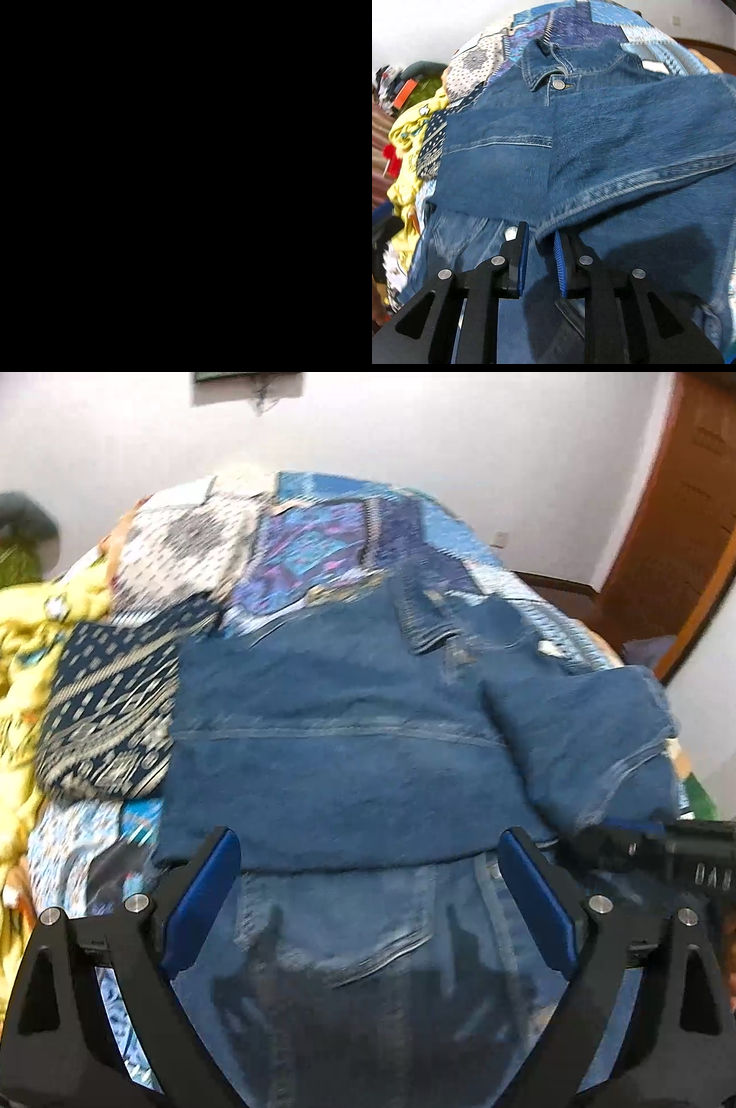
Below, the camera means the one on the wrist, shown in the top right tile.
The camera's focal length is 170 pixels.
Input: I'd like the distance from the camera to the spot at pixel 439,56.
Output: 97.2 cm
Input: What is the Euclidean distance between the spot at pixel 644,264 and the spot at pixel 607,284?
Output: 6.3 cm
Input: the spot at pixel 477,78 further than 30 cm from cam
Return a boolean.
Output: true
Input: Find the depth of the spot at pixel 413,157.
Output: 38.2 cm
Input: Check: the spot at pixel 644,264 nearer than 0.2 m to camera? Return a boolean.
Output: true
